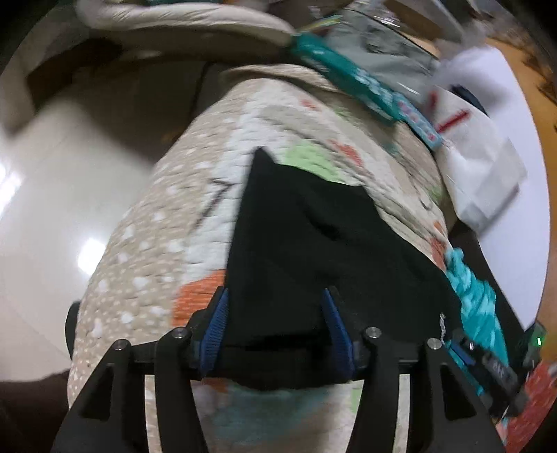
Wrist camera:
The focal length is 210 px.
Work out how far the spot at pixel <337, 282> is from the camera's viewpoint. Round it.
Roughly 19 centimetres from the viewpoint.
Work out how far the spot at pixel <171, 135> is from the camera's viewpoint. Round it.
Roughly 51 centimetres from the viewpoint.
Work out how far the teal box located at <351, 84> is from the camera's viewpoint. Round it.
Roughly 40 centimetres from the viewpoint.
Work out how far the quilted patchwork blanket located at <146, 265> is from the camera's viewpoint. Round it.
Roughly 15 centimetres from the viewpoint.
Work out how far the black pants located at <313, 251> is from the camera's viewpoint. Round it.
Roughly 19 centimetres from the viewpoint.
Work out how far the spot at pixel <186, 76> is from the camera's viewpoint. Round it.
Roughly 69 centimetres from the viewpoint.
